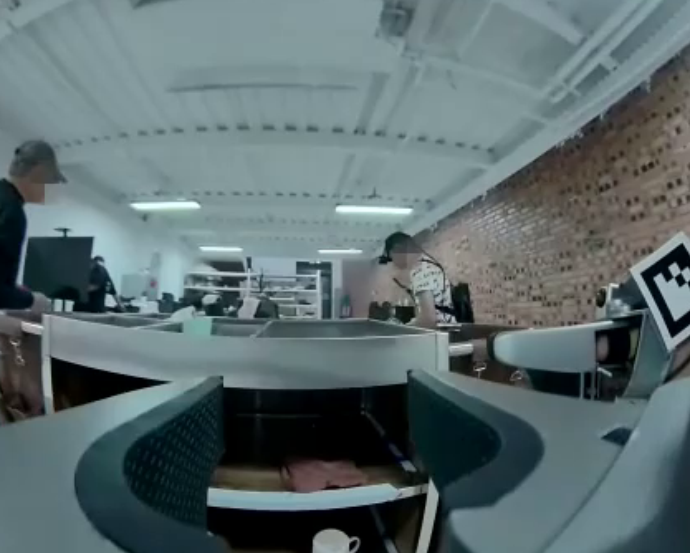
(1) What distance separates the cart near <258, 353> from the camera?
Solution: ~37.0 cm
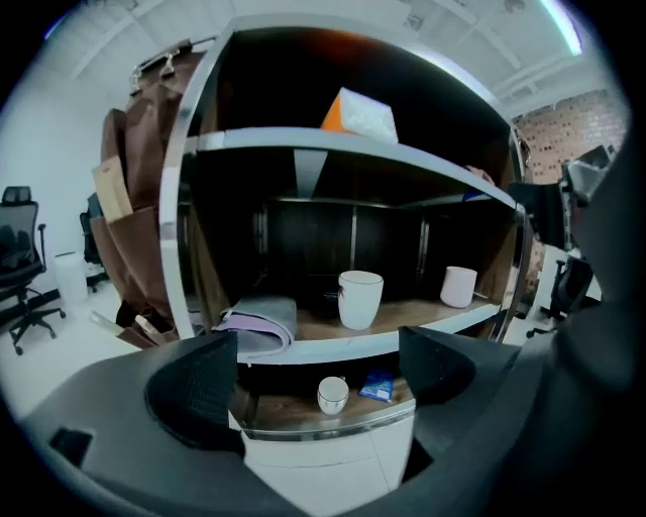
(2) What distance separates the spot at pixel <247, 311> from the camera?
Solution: ~24.5 cm
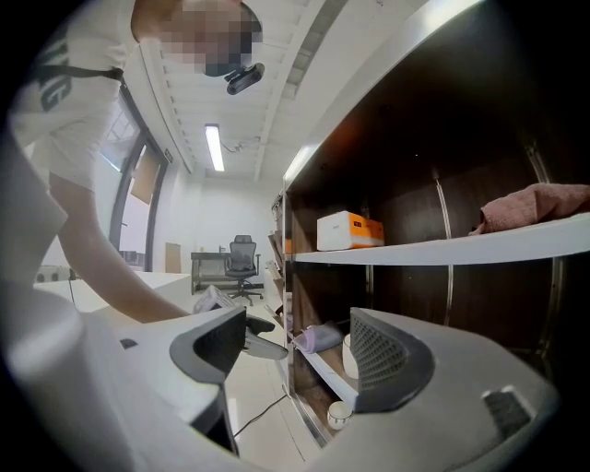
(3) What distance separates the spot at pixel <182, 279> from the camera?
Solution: ~115.8 cm
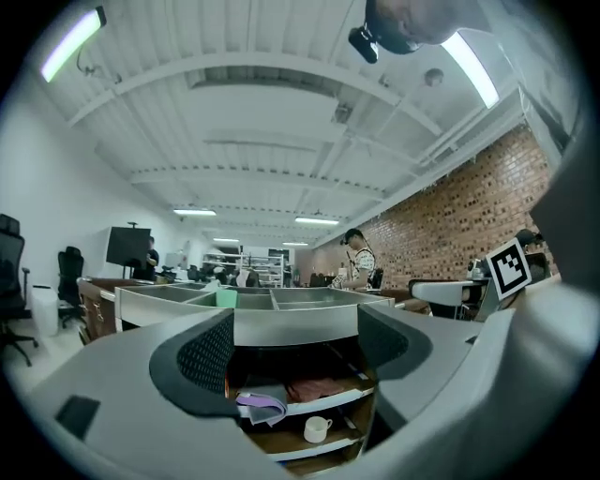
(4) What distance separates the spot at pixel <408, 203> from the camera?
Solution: ~231.3 cm
